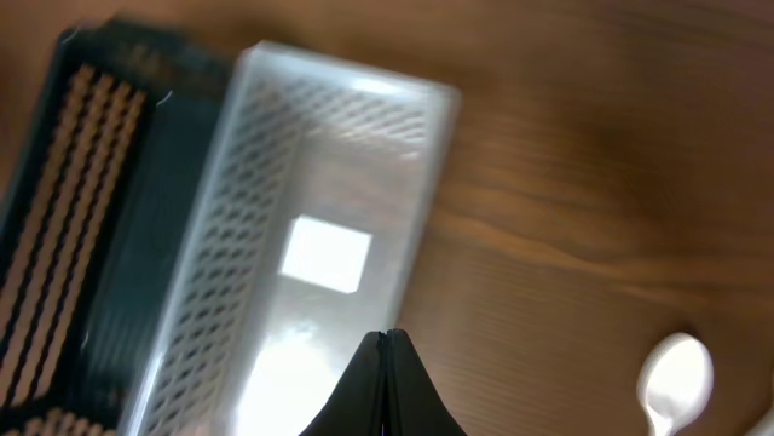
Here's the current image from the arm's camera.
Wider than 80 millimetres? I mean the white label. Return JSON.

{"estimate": false}

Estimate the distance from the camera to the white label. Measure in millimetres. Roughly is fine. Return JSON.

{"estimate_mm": 301}

